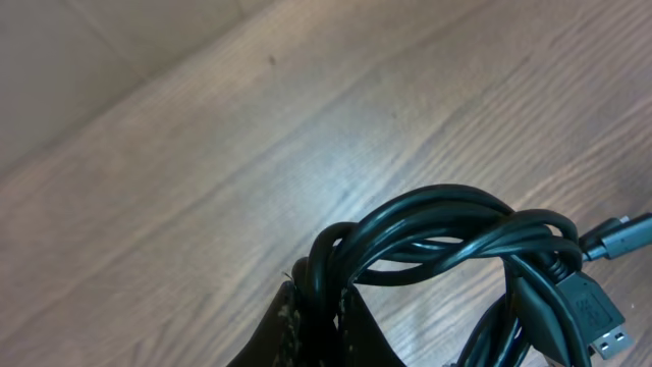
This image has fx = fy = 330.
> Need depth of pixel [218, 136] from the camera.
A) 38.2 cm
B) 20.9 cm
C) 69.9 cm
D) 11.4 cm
A
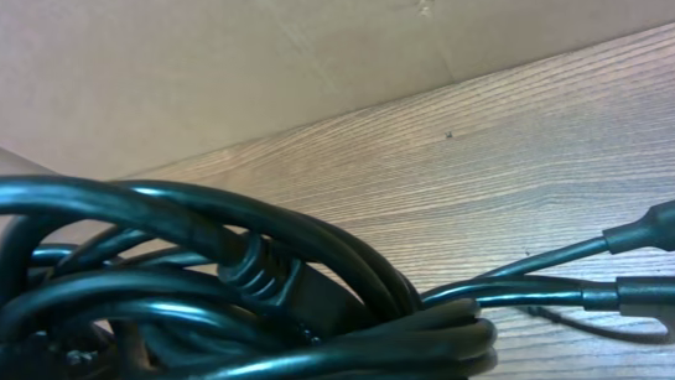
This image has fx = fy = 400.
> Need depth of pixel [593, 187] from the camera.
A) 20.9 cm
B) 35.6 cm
B
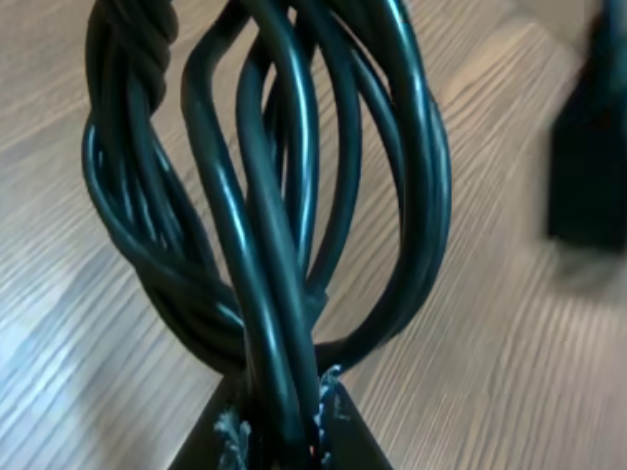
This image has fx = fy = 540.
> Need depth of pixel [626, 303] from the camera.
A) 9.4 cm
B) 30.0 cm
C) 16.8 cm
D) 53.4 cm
D
